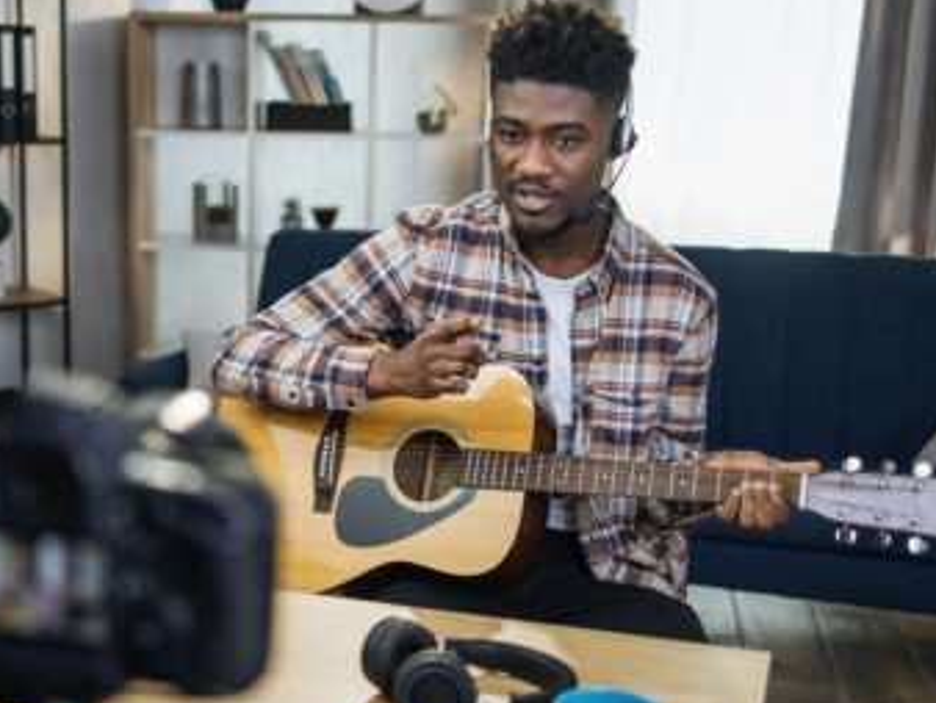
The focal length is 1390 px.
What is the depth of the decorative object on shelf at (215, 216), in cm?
407.0
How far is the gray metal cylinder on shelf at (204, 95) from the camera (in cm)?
397.9
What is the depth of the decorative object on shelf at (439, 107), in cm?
400.4
